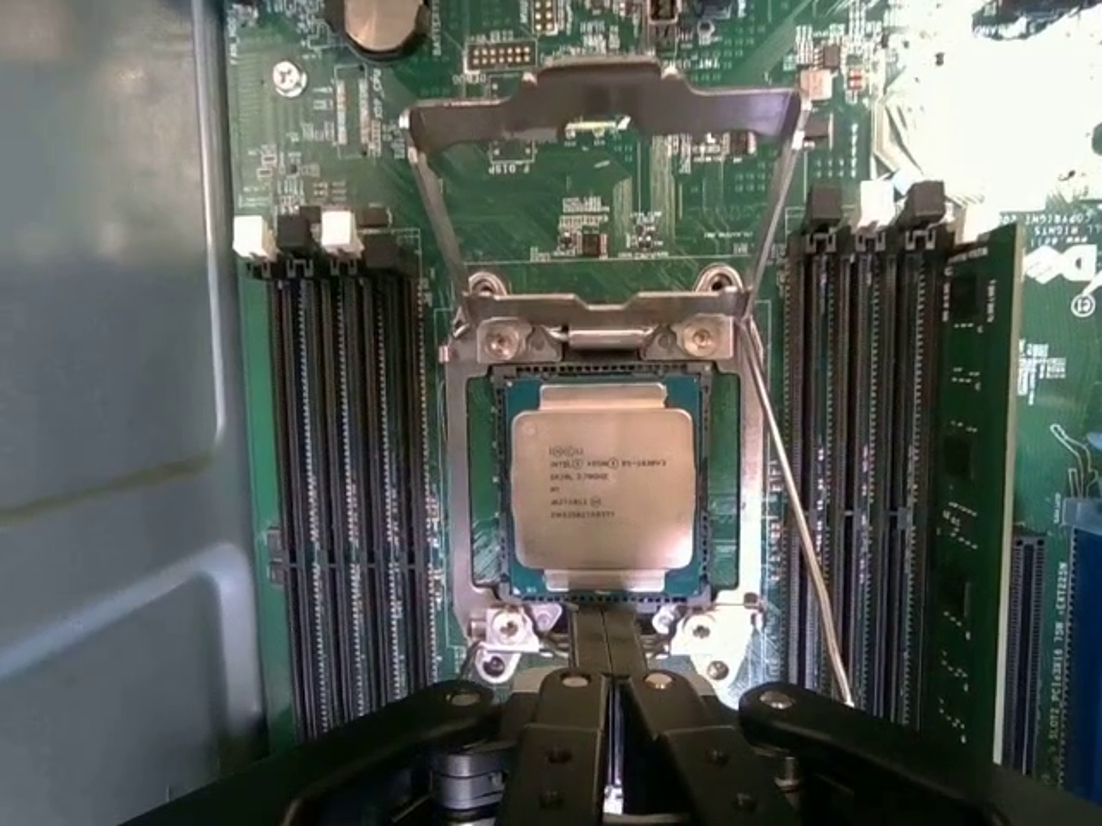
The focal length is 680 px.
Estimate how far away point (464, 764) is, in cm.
9.1
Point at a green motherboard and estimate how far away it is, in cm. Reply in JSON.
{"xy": [569, 217], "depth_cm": 16.3}
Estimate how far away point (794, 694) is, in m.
0.102
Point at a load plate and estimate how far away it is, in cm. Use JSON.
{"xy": [605, 98], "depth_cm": 9.9}
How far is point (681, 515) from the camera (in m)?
0.160
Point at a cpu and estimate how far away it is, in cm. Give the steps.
Pixel: (605, 482)
Edges: (601, 379), (607, 591)
Size in the image = sqrt((607 - 601)^2 + (591 - 379)^2) = 212 px
True size ≈ 5.1 cm
Distance from the camera = focal length * true size / size in the image = 680 * 5.1 / 212 = 16.4 cm
